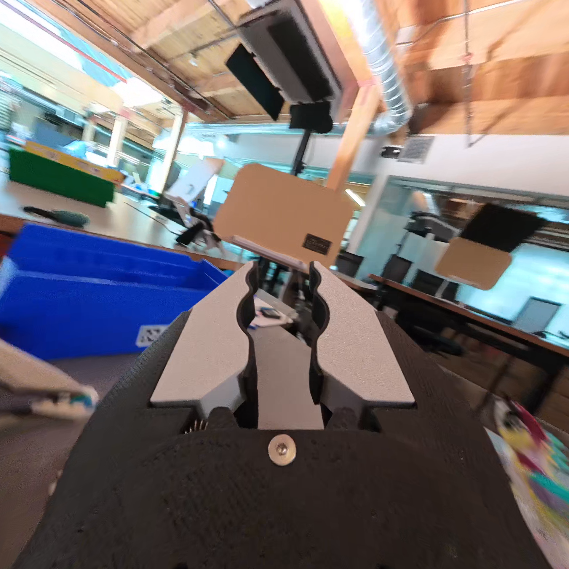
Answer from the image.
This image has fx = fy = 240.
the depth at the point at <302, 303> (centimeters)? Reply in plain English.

The depth of the point at <302, 303> is 223.3 centimeters.

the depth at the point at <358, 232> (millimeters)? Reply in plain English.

The point at <358, 232> has a depth from the camera of 4076 millimeters.

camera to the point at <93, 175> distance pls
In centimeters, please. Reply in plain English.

Relative to the camera, the point at <93, 175> sits at a depth of 86.0 centimeters.

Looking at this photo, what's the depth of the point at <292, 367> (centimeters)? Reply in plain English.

The z-distance from the camera to the point at <292, 367> is 43.6 centimeters.

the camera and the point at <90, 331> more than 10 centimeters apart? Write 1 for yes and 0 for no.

1

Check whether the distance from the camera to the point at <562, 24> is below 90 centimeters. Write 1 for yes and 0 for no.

0

